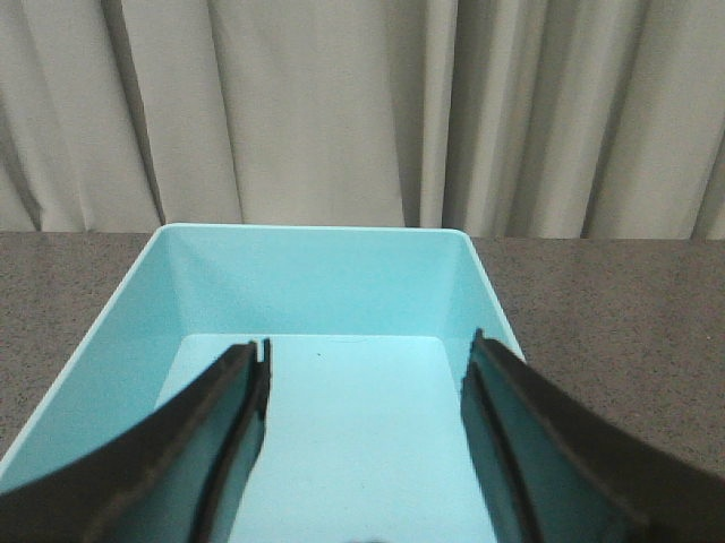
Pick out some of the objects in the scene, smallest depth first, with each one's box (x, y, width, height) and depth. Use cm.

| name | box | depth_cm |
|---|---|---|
| light blue plastic bin | [0, 224, 520, 319] | 47.7 |
| beige curtain | [0, 0, 725, 239] | 63.7 |

